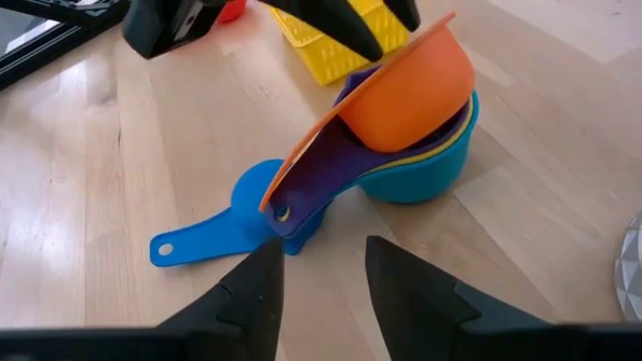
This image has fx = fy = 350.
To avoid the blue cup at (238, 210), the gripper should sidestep right.
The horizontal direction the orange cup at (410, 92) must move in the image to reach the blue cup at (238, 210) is left.
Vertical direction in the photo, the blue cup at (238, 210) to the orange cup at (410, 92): up.
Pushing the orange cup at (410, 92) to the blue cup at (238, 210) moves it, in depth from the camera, farther
